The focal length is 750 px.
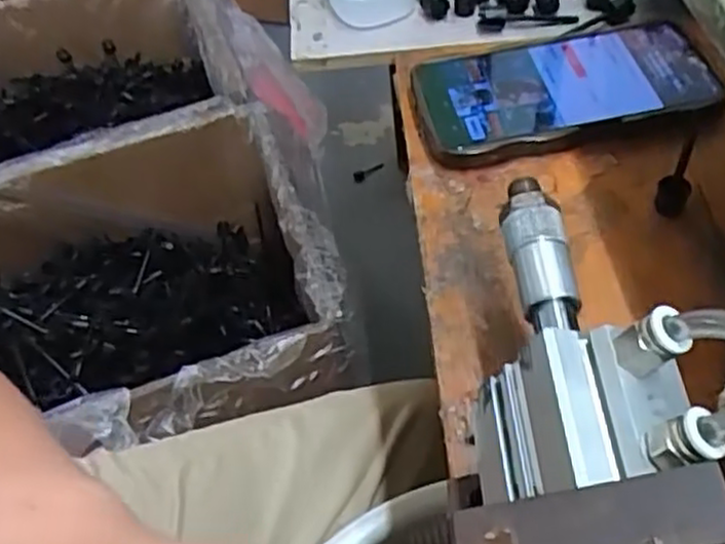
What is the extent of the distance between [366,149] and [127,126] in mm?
625

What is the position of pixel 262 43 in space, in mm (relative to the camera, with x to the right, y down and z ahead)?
(-143, -328, 1072)

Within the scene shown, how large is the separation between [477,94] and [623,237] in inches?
4.42

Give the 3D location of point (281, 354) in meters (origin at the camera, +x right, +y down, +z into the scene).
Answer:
(-0.068, 0.070, 0.646)

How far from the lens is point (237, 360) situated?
2.108ft

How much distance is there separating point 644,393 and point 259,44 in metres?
0.955

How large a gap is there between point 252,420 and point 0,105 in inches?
30.07

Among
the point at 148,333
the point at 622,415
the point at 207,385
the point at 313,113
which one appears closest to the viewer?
the point at 622,415

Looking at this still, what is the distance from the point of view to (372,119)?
138.7cm

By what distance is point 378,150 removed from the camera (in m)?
1.390

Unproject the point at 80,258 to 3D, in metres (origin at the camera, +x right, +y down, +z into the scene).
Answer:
(-0.331, -0.017, 0.905)

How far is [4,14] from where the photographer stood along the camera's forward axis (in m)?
0.997

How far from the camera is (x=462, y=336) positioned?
34.2 centimetres

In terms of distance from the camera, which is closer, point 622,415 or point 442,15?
point 622,415

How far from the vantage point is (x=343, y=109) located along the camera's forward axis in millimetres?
1376

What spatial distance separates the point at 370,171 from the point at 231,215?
0.485m

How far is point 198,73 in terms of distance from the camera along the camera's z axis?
43.20 inches

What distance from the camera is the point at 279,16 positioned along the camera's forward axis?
1.534 m

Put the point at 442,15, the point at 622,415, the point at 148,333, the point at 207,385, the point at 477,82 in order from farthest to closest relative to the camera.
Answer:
the point at 148,333 → the point at 207,385 → the point at 442,15 → the point at 477,82 → the point at 622,415

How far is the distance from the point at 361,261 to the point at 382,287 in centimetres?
6.3

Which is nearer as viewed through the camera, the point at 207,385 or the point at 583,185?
the point at 583,185

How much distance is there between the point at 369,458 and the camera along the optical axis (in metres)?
0.502
